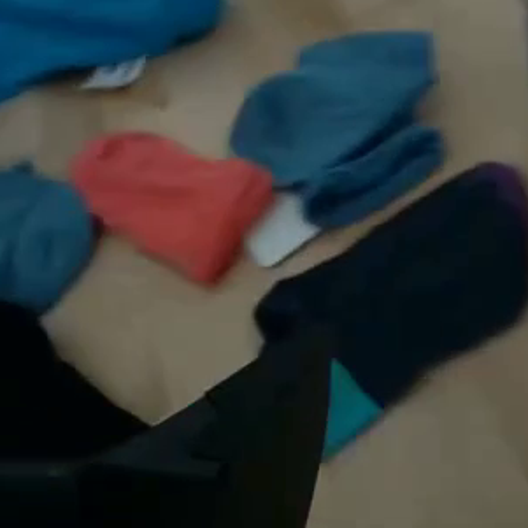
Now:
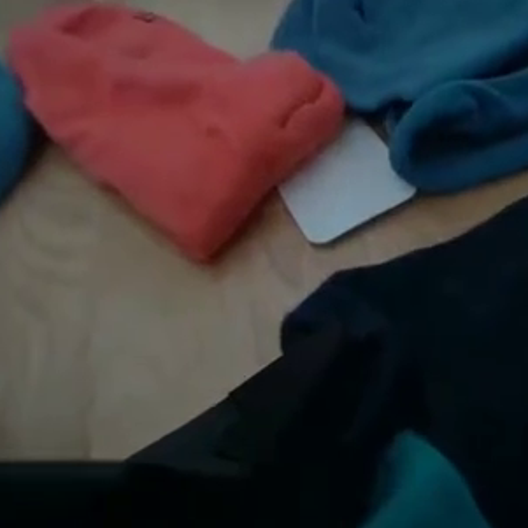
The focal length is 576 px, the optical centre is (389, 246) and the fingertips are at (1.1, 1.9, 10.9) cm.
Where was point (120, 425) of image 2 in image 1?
[179, 378]
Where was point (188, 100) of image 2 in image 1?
[185, 194]
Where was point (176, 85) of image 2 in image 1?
[176, 185]
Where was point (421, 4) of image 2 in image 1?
[310, 117]
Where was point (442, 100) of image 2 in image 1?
[324, 180]
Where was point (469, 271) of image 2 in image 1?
[347, 270]
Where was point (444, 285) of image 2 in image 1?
[335, 279]
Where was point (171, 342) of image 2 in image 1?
[195, 332]
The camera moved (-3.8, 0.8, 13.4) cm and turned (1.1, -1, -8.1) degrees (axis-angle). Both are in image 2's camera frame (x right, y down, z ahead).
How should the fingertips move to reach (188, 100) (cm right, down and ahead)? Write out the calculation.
Same point in image 1: (185, 194)
Lens distortion: small
Without the rotation = (185, 194) rotated by (-1.1, 1, 8.1) degrees = (205, 178)
Shift in y = 178 - 100 = 78 px
Pixels from centre = 178 - 246 = -68 px
Depth = (focal length * move down - pixels from centre * move ahead) / shift = (576 * 0.8 - (-68) * 13.4) / 78 = (460.8 - (-911.2)) / 78 = 1372 / 78 = 17.6 cm
Right of the camera = (x - centre x) * depth / focal length = (188 - 389) * 17.6 / 576 = -6.1 cm
Down from the camera = (y - centre y) * depth / focal length = (100 - 246) * 17.6 / 576 = -4.5 cm
Offset = (right, down, depth) - fingertips = (-6.1, -4.5, 17.6) - (1.1, 1.9, 10.9) = (-7.2, -6.4, 6.7) cm
Would the fingertips close on that exact spot? no
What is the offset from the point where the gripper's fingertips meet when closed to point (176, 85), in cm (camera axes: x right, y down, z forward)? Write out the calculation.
Same point in image 1: (176, 185)
Lens distortion: small
Without the rotation = (176, 185) rotated by (-1.1, 1, 8.1) degrees = (198, 168)
Shift in y = 168 - 85 = 83 px
Pixels from centre = 168 - 246 = -78 px
Depth = (focal length * move down - pixels from centre * move ahead) / shift = (576 * 0.8 - (-78) * 13.4) / 83 = (460.8 - (-1045.2)) / 83 = 1506 / 83 = 18.1 cm
Right of the camera = (x - centre x) * depth / focal length = (176 - 389) * 18.1 / 576 = -6.7 cm
Down from the camera = (y - centre y) * depth / focal length = (85 - 246) * 18.1 / 576 = -5.1 cm
Offset = (right, down, depth) - fingertips = (-6.7, -5.1, 18.1) - (1.1, 1.9, 10.9) = (-7.8, -7.0, 7.2) cm
Would the fingertips close on that exact spot? no
